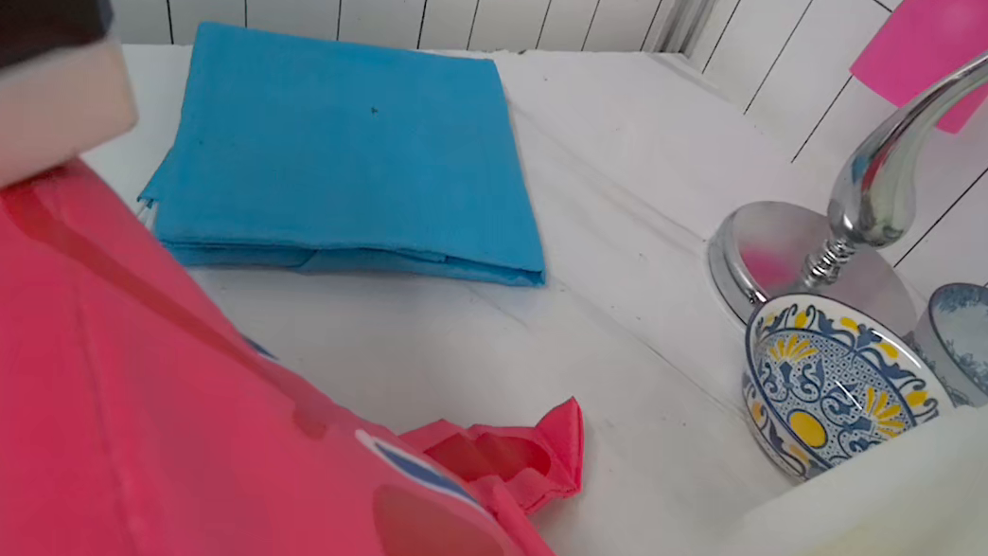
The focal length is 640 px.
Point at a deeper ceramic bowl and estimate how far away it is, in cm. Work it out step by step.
Pixel: (838, 386)
Endpoints: (747, 409), (896, 338)
Size in pixels = sqrt((896 - 747)^2 + (409 - 338)^2) = 165 px
True size ≈ 10.0 cm
Depth = focal length * true size / size in pixels = 640 * 10.0 / 165 = 38.8 cm
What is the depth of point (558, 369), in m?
0.378
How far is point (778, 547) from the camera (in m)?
0.206
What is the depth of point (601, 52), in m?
0.735
